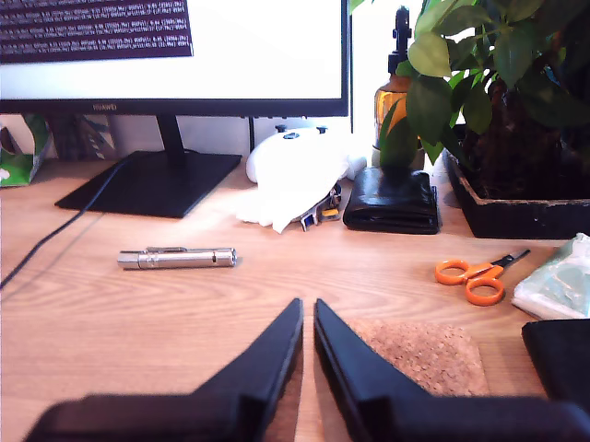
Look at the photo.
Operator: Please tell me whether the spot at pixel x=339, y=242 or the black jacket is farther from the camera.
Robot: No black jacket visible.
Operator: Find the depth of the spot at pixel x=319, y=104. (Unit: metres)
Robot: 0.410
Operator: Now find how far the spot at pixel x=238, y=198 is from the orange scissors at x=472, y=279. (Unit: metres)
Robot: 0.290
